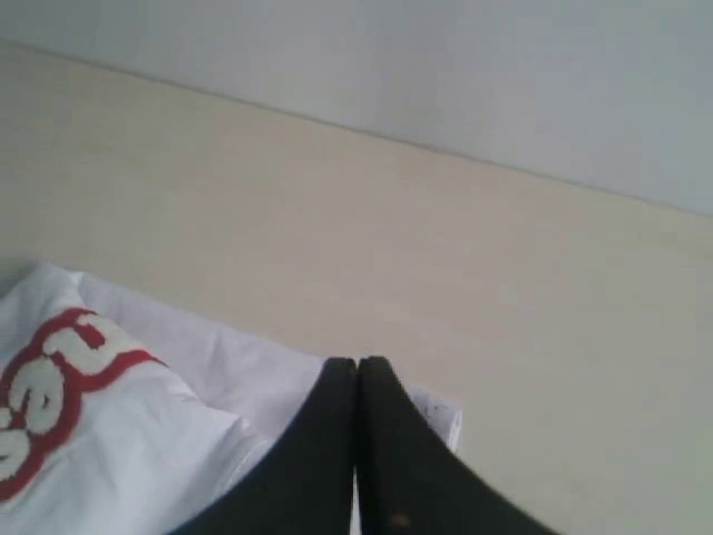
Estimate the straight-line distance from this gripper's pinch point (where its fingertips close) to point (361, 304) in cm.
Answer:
28.5

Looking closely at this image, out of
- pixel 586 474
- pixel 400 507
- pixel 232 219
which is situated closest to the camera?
pixel 400 507

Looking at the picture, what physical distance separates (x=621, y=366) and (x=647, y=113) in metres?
0.178

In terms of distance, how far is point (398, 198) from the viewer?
464mm

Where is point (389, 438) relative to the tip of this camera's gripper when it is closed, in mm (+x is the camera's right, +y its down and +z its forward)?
(6, -3, -36)

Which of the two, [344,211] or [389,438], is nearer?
[389,438]

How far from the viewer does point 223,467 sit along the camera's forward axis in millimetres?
325

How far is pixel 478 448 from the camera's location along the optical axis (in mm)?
345

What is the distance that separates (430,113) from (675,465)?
1.010ft

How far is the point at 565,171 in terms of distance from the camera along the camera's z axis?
462 mm

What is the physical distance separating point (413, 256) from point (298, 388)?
0.446ft

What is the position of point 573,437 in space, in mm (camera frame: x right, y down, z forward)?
(137, 120, 347)

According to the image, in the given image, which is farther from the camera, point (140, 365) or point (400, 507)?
point (140, 365)

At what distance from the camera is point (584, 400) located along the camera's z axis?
1.181ft

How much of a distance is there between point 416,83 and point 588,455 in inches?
11.73

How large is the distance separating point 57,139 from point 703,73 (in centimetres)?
53.0

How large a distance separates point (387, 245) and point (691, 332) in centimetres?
22.2

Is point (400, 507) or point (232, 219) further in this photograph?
point (232, 219)

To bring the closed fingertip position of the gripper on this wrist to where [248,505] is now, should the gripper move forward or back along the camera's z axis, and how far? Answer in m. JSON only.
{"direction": "back", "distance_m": 0.054}

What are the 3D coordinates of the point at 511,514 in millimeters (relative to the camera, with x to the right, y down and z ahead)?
(18, 31, 65)

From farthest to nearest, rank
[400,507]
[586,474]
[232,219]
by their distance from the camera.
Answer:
[232,219] > [586,474] > [400,507]

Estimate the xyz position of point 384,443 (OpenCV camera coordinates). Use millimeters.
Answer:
(5, 29, 82)

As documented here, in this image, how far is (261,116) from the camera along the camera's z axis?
0.532 meters

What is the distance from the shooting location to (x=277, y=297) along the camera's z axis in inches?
16.19

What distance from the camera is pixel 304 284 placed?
0.417 m

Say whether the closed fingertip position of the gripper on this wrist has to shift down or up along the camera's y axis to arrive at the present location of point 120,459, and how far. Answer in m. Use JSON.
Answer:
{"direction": "down", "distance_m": 0.092}

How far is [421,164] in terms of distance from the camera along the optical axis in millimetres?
487
